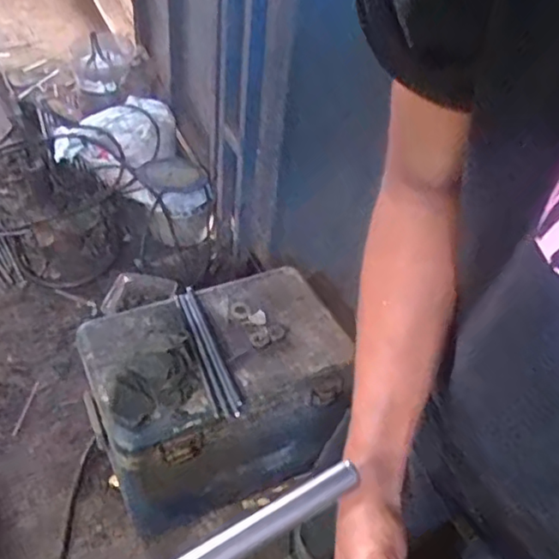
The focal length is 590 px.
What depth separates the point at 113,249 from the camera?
1.875 metres

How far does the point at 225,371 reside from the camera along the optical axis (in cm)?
110.6

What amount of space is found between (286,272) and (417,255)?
92.7 centimetres

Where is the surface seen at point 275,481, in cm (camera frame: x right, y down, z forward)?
(-0.9, 45.2, 132.6)

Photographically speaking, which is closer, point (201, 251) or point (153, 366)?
point (153, 366)

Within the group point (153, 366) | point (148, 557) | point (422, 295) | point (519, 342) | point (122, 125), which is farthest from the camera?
point (122, 125)

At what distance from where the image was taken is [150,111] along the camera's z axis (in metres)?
2.104

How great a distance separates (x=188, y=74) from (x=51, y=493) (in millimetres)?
1480

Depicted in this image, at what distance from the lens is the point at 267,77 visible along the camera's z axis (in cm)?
136.8

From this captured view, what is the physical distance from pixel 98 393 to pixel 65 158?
1.112 meters

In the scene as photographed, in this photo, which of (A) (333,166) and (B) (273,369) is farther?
(A) (333,166)

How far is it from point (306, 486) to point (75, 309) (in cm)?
148.4

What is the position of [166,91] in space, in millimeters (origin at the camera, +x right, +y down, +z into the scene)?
(-415, -692, 2175)

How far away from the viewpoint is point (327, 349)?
115.8cm

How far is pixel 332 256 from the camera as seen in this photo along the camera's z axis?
5.022 feet

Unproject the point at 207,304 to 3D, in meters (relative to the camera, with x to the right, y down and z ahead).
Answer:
(-0.150, 0.052, 1.226)

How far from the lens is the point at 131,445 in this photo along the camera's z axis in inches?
38.98

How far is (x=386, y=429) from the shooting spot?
0.419 meters

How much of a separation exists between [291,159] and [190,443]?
2.542ft

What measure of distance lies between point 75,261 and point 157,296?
0.993 feet

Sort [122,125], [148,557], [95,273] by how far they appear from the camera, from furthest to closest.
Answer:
[122,125] > [95,273] > [148,557]

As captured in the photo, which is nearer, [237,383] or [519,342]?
[519,342]

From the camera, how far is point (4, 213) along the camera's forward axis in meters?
1.904
